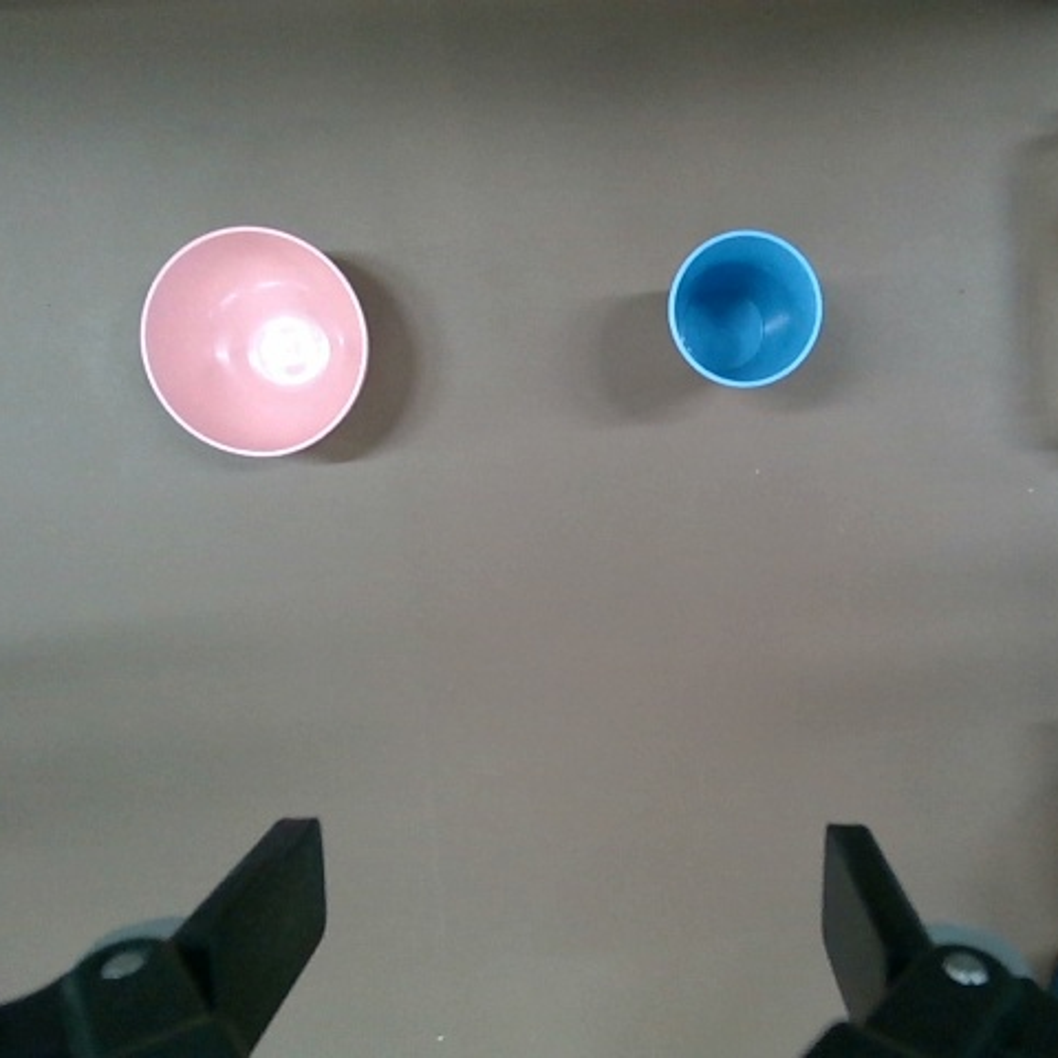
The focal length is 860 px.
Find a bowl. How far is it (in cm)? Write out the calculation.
Pixel: (252, 320)
Edges: (254, 228), (254, 455)
Size in the image = 455 - 228 = 227 px
True size ≈ 13.7 cm
Distance = focal length × true size / size in the image = 860 × 13.7 / 227 = 51.9 cm
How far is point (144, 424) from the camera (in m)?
0.568
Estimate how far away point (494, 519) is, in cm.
58.0
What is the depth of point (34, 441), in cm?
56.8
